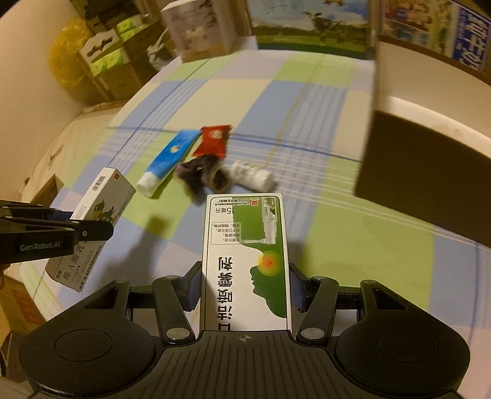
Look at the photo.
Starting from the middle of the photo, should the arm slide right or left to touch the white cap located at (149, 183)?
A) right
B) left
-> B
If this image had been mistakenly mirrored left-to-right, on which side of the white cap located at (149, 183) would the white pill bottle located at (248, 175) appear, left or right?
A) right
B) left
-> B
